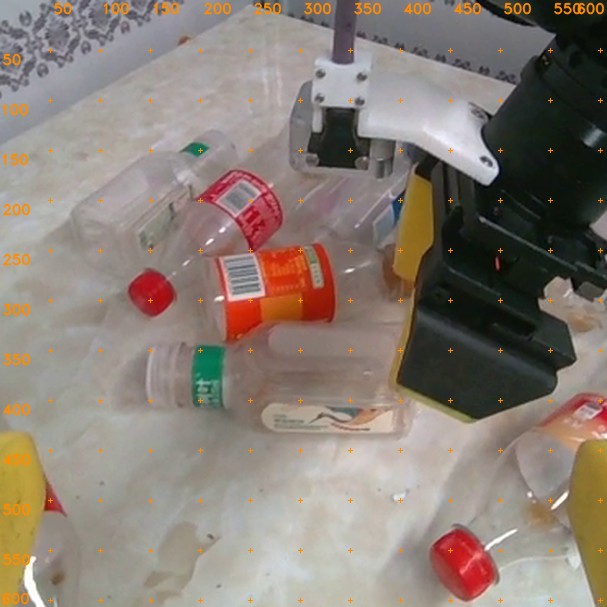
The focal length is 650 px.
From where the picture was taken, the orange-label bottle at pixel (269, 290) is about 42.3 cm away.
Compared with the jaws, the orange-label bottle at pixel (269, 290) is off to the left.
